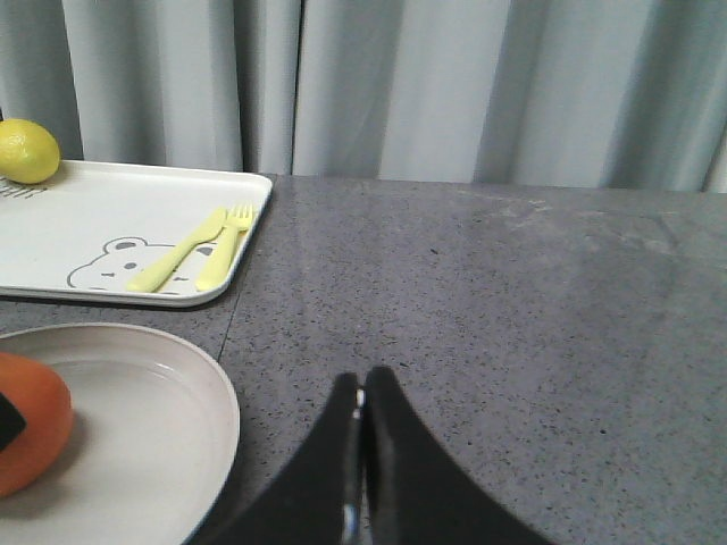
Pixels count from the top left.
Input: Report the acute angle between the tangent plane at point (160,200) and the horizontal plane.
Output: about 1°
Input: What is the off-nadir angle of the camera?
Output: about 60°
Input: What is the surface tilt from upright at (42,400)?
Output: about 36°
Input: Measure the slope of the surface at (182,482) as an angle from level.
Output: about 7°
